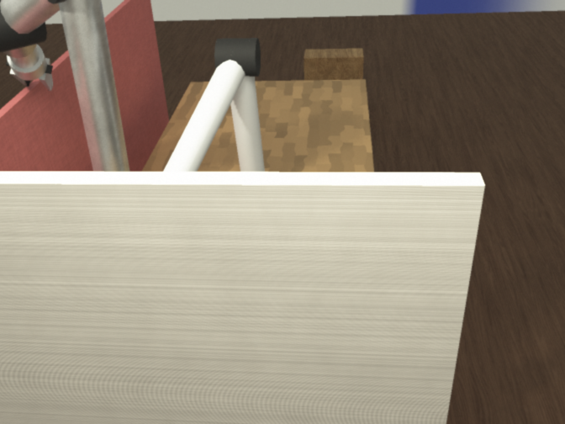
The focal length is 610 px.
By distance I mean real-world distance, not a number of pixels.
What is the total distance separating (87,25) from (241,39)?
25.7 centimetres

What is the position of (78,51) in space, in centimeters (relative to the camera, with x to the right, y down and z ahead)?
(-34.6, -27.2, 102.8)

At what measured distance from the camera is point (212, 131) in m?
0.972

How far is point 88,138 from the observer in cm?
113.7

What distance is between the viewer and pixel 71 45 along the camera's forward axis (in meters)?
1.026

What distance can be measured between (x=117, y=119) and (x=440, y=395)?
2.566 ft

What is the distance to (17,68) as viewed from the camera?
1.210m

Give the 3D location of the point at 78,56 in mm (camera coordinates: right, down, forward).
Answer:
(-348, -265, 1034)

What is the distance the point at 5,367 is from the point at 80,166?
1031 millimetres

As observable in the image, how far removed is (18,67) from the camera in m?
1.210

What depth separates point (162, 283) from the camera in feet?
1.819

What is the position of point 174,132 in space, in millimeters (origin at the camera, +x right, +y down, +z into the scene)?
(-349, -257, 1964)

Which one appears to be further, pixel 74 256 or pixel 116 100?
pixel 116 100

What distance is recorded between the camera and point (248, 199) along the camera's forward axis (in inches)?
19.57

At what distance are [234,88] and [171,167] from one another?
0.168m

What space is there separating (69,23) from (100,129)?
197 millimetres

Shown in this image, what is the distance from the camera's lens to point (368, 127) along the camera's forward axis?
1.934 m

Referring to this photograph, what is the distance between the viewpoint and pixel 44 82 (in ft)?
4.195

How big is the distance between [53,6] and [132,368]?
2.213 feet
